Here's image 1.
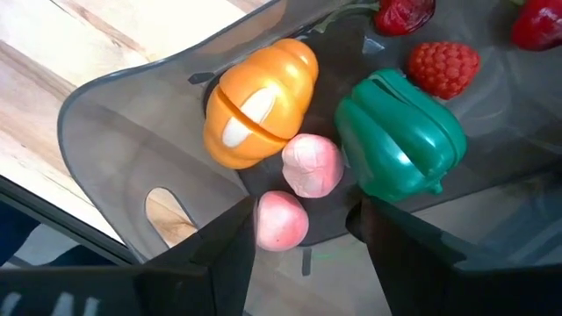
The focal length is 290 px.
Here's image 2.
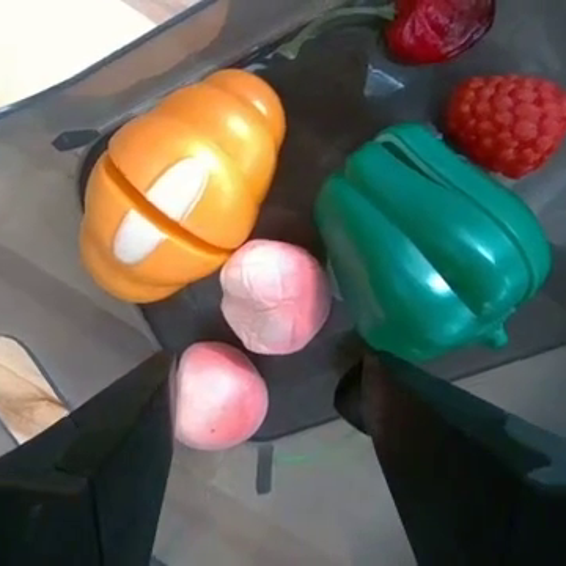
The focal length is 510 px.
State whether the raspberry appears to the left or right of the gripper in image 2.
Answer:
right
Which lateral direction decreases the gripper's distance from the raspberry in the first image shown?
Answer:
right
